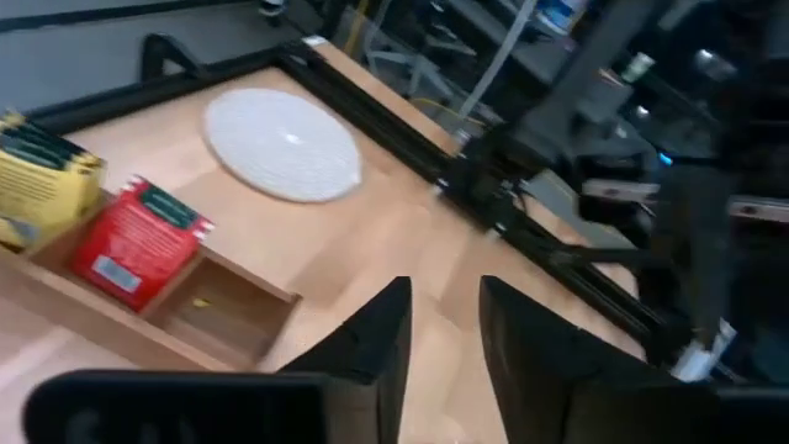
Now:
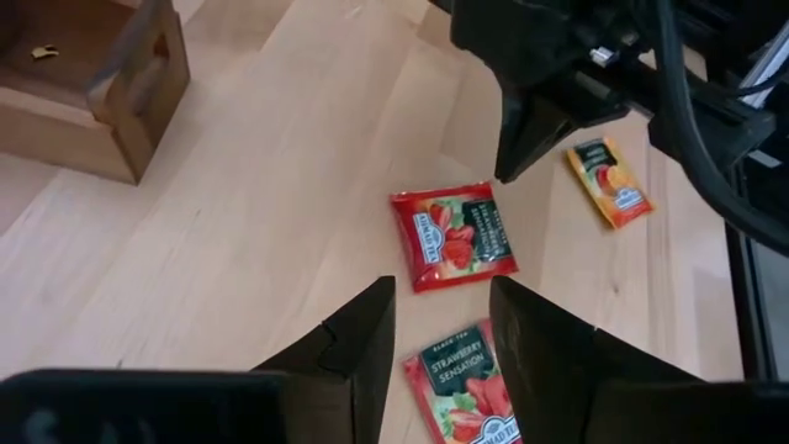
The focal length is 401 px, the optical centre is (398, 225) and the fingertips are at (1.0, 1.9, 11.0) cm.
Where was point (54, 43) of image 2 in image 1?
[208, 298]
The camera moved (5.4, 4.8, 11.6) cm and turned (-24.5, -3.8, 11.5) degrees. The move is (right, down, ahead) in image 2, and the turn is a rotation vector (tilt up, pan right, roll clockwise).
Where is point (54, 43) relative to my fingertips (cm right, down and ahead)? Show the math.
In image 1: (208, 298)
Lens distortion: small
With the camera's turn undone = (208, 298) rotated by (24.5, 3.8, -11.5) degrees = (241, 159)
Parallax in x = 241 - 54 = 187 px
Pixels from centre = 241 - 398 = -157 px
Depth = (focal length × move right - pixels from centre × move ahead) / parallax = (401 × 5.4 - (-157) × 11.6) / 187 = (2165.4 - (-1821.2)) / 187 = 3986.6 / 187 = 21.3 cm
Right of the camera ≈ -18.5 cm
Down from the camera ≈ -9.8 cm
From the fingertips = (right, down, depth) - fingertips = (-18.5, -9.8, 21.3) - (1.0, 1.9, 11.0) = (-19.5, -11.7, 10.3) cm
Between the fingers? no
